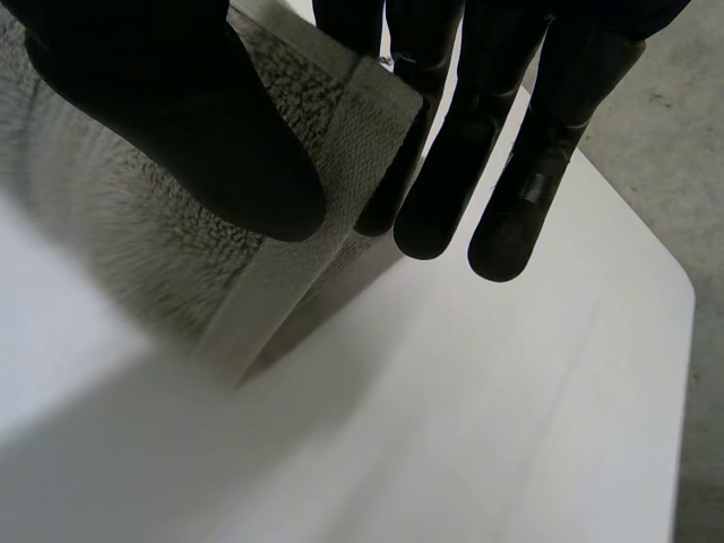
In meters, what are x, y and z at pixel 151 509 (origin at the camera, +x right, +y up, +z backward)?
(-0.076, -0.088, -0.161)

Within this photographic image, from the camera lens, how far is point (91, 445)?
159mm

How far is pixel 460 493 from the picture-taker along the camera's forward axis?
0.792ft

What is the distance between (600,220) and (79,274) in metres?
0.547

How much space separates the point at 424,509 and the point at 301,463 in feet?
0.239

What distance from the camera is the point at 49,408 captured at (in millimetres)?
156

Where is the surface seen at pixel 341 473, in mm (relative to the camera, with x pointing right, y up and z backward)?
(-8, -97, -209)

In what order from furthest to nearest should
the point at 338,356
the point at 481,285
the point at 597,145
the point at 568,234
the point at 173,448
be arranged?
the point at 597,145 → the point at 568,234 → the point at 481,285 → the point at 338,356 → the point at 173,448

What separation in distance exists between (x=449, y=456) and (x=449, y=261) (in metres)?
0.141

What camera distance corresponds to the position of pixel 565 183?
0.540 m

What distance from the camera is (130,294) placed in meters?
0.182

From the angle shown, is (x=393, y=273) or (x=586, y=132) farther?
(x=586, y=132)

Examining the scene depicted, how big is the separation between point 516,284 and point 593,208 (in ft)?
0.837

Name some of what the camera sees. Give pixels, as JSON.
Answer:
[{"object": "hem band", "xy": [327, 215]}]

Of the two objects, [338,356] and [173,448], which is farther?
[338,356]

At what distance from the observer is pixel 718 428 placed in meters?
0.677

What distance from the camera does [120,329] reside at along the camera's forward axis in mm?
178

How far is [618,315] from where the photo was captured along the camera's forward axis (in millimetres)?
439
